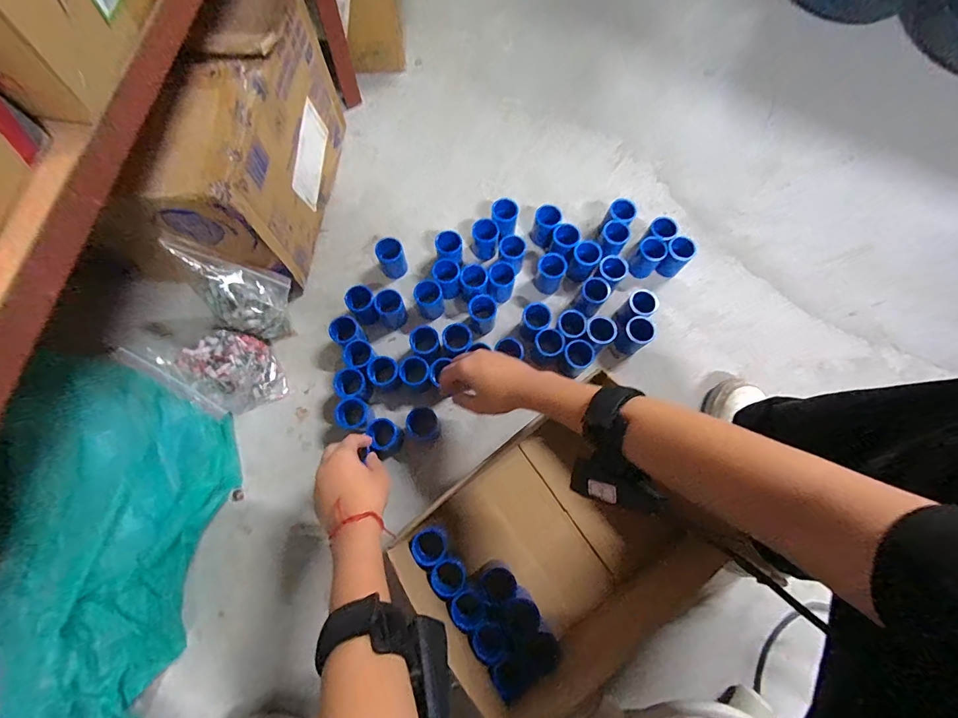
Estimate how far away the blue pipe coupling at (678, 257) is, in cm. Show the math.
Endpoints: (686, 237), (667, 278)
Real size ≈ 6.8 cm
Size in pixels = sqrt((686 - 667)^2 + (278 - 237)^2) = 45 px
Focal length ≈ 420 px
Depth = focal length * real size / size in pixels = 420 * 6.8 / 45 = 63.5 cm
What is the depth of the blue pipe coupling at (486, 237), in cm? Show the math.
Endpoints: (484, 218), (484, 261)
Real size ≈ 6.4 cm
Size in pixels = 261 - 218 = 43 px
Depth = focal length * real size / size in pixels = 420 * 6.4 / 43 = 62.5 cm
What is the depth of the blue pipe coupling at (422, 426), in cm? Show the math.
Endpoints: (422, 406), (422, 441)
Real size ≈ 4.7 cm
Size in pixels = 441 - 406 = 35 px
Depth = focal length * real size / size in pixels = 420 * 4.7 / 35 = 56.4 cm
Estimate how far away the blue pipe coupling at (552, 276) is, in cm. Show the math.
Endpoints: (555, 252), (545, 294)
Real size ≈ 6.3 cm
Size in pixels = sqrt((555 - 545)^2 + (294 - 252)^2) = 43 px
Depth = focal length * real size / size in pixels = 420 * 6.3 / 43 = 61.5 cm
